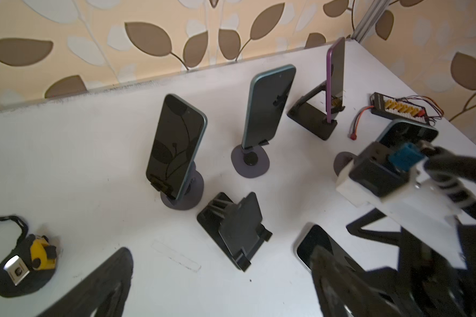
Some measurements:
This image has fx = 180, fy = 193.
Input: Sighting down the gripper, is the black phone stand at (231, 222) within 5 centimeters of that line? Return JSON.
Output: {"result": false}
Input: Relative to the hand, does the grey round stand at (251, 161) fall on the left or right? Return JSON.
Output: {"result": "right"}
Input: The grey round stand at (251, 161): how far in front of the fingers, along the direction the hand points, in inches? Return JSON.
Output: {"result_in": 11.2}
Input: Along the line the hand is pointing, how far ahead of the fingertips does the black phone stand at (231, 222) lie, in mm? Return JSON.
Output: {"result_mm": 107}
